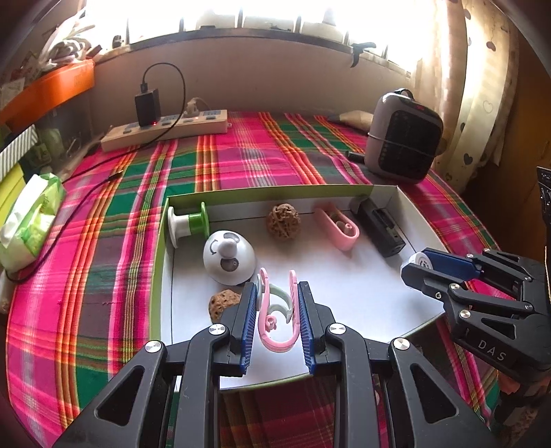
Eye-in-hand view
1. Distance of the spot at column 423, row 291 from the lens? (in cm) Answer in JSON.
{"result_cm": 11.8}
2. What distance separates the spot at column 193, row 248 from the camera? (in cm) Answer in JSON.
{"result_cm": 16.7}
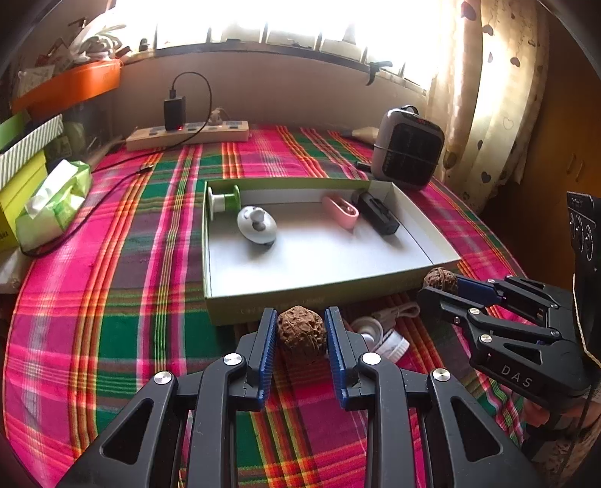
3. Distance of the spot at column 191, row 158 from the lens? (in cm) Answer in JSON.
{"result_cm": 33.5}
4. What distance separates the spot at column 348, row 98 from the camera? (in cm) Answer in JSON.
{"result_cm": 54.6}
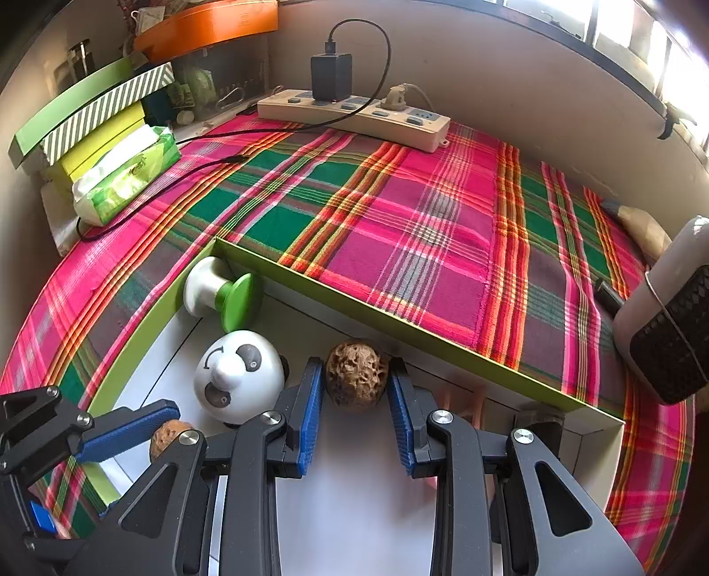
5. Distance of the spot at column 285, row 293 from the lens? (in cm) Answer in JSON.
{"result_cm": 13.3}
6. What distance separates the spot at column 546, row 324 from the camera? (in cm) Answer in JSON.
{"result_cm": 14.6}
